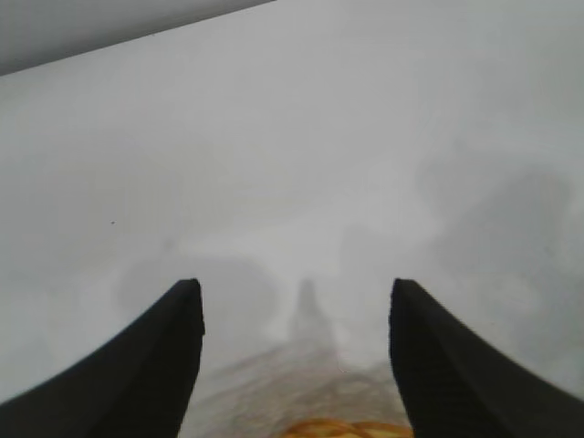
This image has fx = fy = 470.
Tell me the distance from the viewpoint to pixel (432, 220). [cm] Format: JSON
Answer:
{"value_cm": 28.5}
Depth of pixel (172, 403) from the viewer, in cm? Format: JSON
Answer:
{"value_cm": 9.9}
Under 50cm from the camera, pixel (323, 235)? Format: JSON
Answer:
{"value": true}
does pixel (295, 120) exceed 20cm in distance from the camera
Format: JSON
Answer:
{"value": true}
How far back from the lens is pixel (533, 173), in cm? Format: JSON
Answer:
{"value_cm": 29.6}
